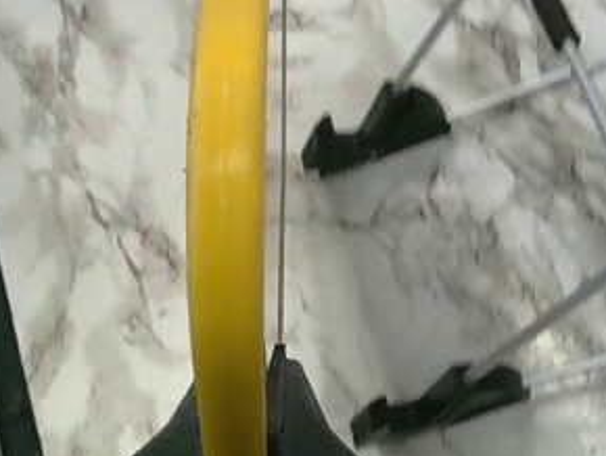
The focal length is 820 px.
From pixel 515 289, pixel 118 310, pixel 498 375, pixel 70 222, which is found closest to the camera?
pixel 498 375

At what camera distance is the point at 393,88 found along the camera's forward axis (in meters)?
0.404

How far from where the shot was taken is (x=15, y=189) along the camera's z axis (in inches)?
19.85

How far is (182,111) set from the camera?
0.483 metres

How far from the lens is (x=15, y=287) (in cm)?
46.9

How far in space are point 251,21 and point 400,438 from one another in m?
0.310

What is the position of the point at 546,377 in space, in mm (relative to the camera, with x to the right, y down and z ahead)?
(102, 63, 341)

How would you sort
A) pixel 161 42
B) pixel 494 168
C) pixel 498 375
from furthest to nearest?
pixel 161 42, pixel 494 168, pixel 498 375

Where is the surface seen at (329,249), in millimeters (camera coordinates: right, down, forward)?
(13, 11, 409)

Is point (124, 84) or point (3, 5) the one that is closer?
point (124, 84)

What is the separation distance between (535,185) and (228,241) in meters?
0.344

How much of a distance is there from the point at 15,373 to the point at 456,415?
24.6cm

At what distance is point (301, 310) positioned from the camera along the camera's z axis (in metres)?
0.399

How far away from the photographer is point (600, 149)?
0.383m

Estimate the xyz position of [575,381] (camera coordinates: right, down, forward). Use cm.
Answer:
(11.4, 6.4, 34.1)

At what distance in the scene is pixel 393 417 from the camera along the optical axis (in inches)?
13.57

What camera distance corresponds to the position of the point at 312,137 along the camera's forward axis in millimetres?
420

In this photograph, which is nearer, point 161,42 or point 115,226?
point 115,226

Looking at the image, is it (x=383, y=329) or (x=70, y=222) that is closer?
(x=383, y=329)

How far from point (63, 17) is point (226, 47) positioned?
0.532 meters

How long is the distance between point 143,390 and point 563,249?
21.4 cm

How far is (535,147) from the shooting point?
1.296 ft

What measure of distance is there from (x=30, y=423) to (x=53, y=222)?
0.392 ft
